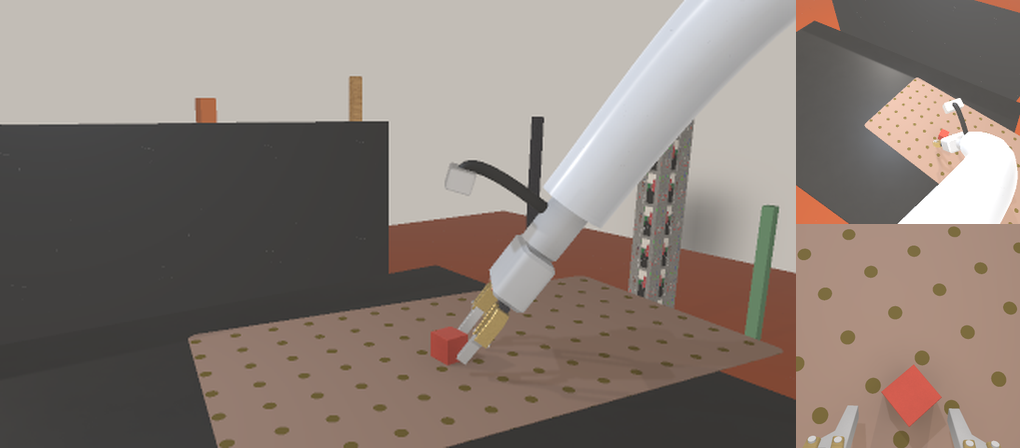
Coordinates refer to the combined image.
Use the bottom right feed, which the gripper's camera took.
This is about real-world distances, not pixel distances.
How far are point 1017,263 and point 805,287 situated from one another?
20.8 cm

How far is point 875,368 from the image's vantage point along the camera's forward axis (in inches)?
7.72

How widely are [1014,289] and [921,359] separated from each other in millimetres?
114

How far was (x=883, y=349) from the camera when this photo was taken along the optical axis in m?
0.201

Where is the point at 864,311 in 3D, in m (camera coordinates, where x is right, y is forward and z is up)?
(-0.040, 0.209, 0.022)

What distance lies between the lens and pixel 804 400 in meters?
0.186

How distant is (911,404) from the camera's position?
0.526 feet

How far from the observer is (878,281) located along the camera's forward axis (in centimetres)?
21.8

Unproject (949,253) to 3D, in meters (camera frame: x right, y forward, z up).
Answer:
(0.042, 0.230, 0.082)

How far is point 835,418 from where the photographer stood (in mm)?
184

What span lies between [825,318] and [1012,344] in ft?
0.556

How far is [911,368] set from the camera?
16.7 centimetres

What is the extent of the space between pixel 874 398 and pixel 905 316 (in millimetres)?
76

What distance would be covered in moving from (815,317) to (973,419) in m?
0.162

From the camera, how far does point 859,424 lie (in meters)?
0.184

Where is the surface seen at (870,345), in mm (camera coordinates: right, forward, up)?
(-33, 201, -8)

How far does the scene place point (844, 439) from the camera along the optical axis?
13.7cm
